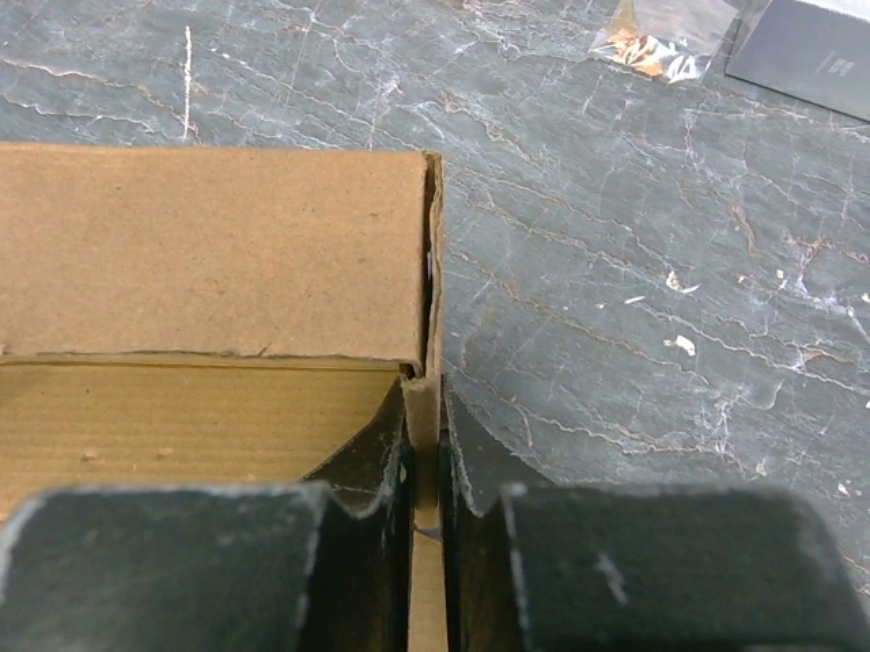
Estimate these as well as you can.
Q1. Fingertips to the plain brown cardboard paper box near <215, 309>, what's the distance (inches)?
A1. 3

